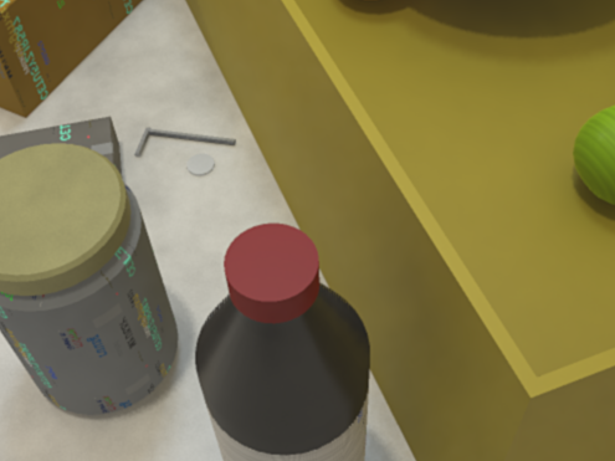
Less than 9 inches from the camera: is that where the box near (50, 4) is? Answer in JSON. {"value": false}
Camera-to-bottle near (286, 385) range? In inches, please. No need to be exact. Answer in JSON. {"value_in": 11}
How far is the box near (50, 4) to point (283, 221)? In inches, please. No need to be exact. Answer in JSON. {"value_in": 9}
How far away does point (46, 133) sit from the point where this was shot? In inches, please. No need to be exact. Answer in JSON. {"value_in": 21}
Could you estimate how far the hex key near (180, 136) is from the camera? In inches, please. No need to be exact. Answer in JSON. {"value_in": 22}
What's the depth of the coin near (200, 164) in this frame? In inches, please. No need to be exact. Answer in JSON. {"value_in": 21}
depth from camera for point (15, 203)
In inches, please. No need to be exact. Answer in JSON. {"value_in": 14}
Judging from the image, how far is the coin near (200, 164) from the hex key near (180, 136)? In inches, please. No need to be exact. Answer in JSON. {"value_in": 1}
